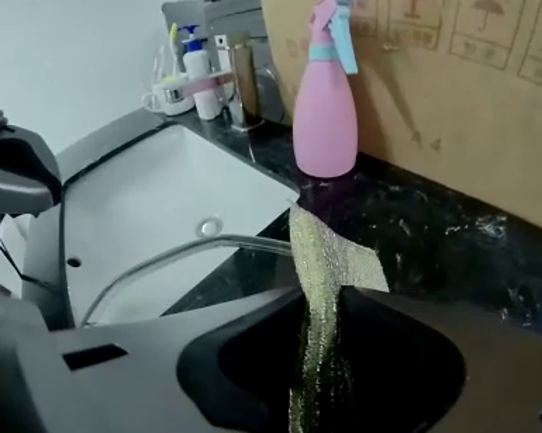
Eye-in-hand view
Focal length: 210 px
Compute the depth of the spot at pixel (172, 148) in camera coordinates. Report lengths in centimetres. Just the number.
47
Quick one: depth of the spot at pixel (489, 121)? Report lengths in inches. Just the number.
4
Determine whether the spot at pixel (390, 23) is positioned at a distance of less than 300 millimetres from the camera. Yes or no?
yes
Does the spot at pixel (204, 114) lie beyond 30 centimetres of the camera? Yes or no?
yes
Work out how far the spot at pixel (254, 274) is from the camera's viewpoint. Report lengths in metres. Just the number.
0.19
